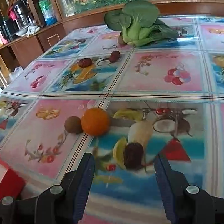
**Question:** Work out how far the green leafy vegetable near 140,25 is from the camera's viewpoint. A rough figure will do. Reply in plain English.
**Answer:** 12 inches.

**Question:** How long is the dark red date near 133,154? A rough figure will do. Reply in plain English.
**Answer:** I'd guess 1 inch.

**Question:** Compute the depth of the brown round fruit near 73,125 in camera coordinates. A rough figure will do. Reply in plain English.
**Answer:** It's 8 inches away.

